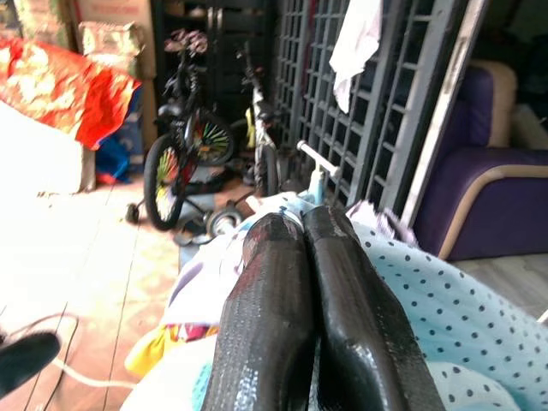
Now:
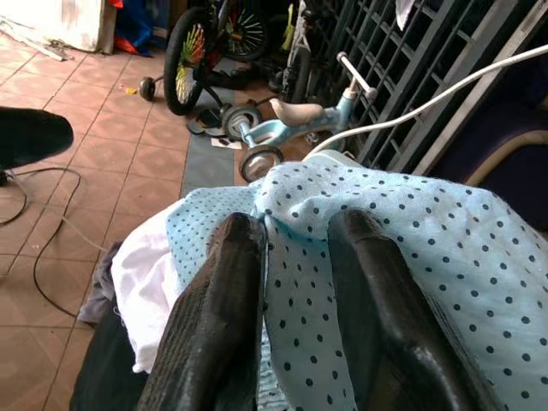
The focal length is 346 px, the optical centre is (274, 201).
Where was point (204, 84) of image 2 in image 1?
[183, 197]
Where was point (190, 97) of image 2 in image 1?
[173, 211]
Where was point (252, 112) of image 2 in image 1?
[232, 213]
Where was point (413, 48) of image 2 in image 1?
[361, 124]
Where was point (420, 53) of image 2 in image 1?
[368, 128]
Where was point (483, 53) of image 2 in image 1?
[420, 119]
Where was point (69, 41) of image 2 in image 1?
[54, 189]
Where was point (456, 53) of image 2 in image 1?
[398, 123]
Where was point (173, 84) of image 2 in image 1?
[154, 206]
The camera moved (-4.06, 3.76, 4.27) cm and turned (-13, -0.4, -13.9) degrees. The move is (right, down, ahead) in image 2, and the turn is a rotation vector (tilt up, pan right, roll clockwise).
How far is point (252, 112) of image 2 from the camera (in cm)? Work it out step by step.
Match in image 1: (232, 213)
Lens distortion: small
Without the rotation = (232, 213) rotated by (13, 0.4, 13.9) degrees = (242, 124)
Shift in y = 124 - 112 = 12 px
Pixels from centre = 124 - 201 = -77 px
Depth = (focal length * move down - pixels from centre * move ahead) / shift = (346 * 3.76 - (-77) * 4.27) / 12 = (1300.96 - (-328.79)) / 12 = 1629.75 / 12 = 135.8 cm
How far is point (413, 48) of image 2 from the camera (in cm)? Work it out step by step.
Match in image 1: (361, 124)
Lens distortion: small
Without the rotation = (361, 124) rotated by (13, 0.4, 13.9) degrees = (397, 63)
Shift in x = 397 - 413 = -16 px
Pixels from centre = 397 - 274 = 123 px
Depth = (focal length * move right - pixels from centre * move ahead) / shift = (346 * (-4.06) - 123 * 4.27) / (-16) = (-1404.76 - 525.21) / (-16) = -1929.97 / (-16) = 120.6 cm
